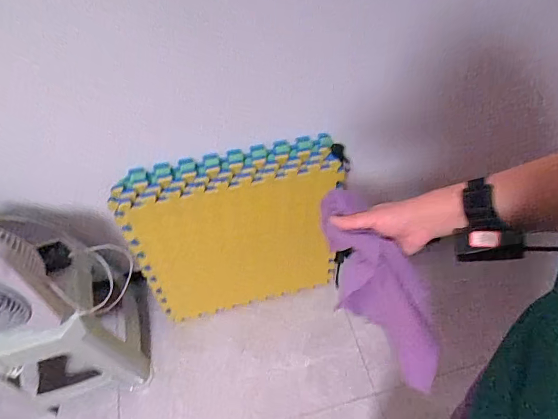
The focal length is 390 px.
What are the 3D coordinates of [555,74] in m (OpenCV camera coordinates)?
(0.696, -0.339, 0.979)

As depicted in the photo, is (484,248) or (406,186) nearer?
(484,248)

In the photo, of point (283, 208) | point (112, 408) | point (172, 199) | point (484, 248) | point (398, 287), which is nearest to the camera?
point (484, 248)

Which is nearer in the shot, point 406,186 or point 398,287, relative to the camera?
point 398,287

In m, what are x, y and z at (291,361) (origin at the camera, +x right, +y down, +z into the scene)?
(0.041, 0.500, 1.277)

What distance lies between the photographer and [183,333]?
128.9 centimetres

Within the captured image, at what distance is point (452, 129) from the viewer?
3.568 feet

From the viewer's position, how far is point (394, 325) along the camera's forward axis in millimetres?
513

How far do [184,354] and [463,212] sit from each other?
1.045 m

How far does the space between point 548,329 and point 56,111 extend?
36.53 inches

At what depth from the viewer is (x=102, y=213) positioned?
3.538 feet

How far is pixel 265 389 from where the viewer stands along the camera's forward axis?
4.010 feet

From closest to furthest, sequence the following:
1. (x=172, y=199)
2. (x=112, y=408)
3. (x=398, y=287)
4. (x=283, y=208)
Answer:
(x=398, y=287) → (x=172, y=199) → (x=283, y=208) → (x=112, y=408)

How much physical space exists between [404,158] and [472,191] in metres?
0.771

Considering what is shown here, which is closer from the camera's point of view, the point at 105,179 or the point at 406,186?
the point at 105,179

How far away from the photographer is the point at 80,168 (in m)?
0.974

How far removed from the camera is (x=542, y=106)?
1.066 metres

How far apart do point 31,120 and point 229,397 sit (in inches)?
36.70

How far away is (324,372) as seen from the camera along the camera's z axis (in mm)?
1258

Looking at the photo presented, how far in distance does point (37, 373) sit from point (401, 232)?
3.491ft

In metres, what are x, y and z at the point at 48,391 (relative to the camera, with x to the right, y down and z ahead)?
(-0.639, 0.504, 1.081)

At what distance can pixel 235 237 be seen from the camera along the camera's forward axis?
3.769 ft

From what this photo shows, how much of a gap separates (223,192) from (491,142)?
80.9cm
